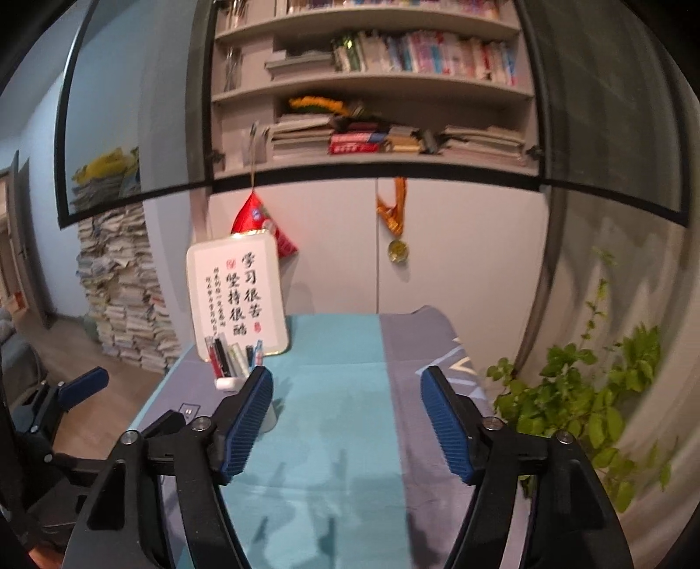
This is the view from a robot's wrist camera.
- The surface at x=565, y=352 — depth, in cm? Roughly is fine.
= 42
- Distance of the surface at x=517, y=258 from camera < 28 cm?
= no
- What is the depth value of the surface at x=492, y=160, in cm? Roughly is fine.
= 68
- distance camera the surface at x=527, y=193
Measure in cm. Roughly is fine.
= 61
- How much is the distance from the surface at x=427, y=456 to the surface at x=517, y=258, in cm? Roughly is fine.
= 67
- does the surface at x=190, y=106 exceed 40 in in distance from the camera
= no
